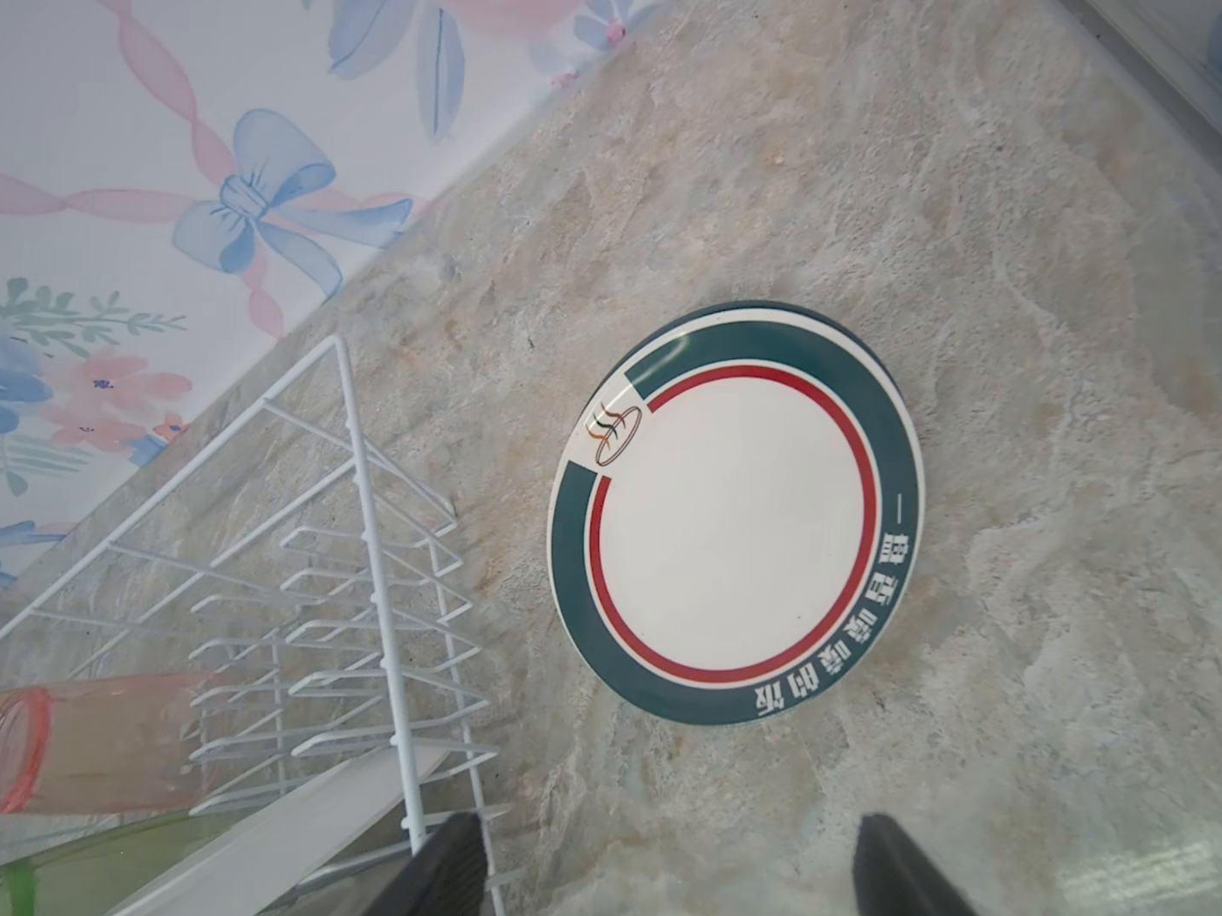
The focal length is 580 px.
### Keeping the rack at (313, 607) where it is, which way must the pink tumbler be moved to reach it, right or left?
Right

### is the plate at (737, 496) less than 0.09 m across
No

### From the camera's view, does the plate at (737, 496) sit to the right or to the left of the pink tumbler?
Right

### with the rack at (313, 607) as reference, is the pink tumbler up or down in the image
Down

